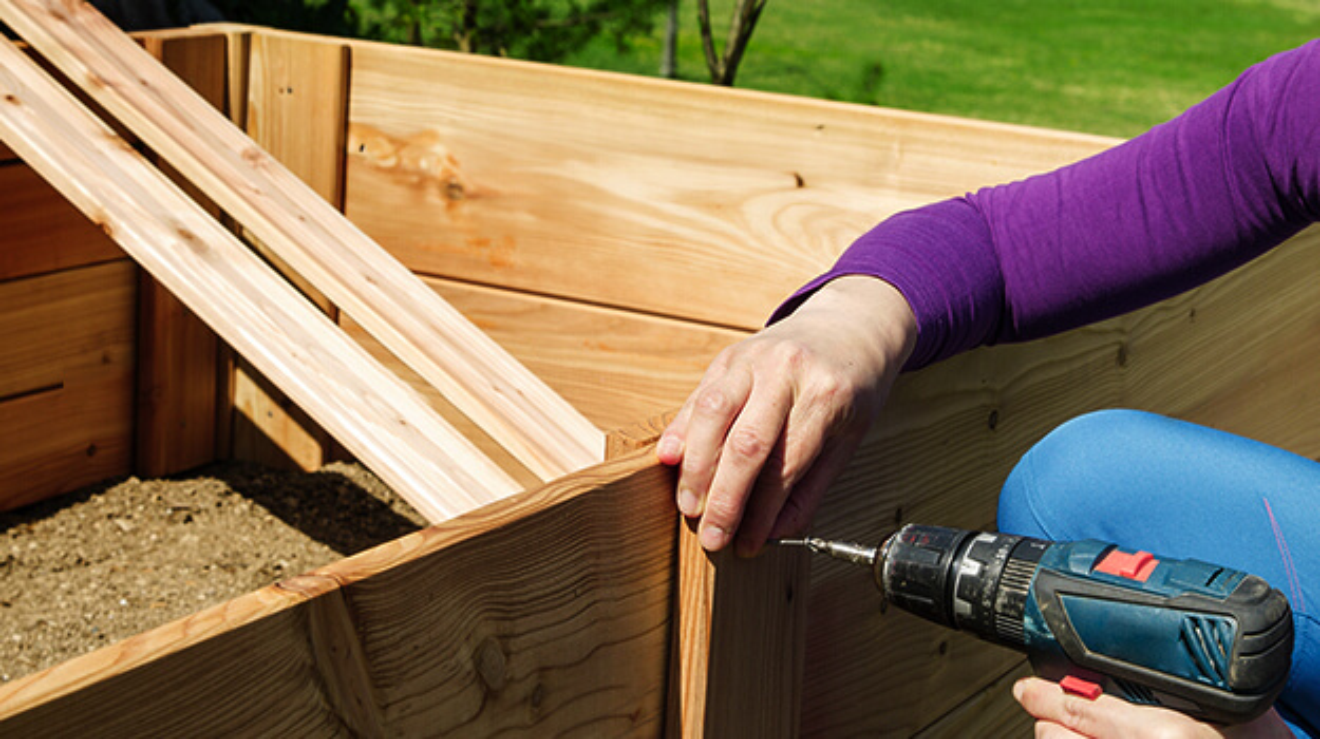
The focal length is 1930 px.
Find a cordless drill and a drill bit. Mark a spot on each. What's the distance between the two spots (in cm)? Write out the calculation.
Cordless drill: at (1097, 613), depth ~ 85.3 cm
Drill bit: at (833, 550), depth ~ 93.9 cm
Offset in the image plane ~ 11.1 cm
Depth offset = 93.9 - 85.3 = 8.6 cm
Straight-line distance = sqrt(offset in the image plane**2 + depth offset**2) = sqrt(11.1**2 + 8.6**2) = 14.0 cm
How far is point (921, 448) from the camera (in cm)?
107.8
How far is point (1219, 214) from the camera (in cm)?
107.4
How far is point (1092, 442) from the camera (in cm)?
100.6
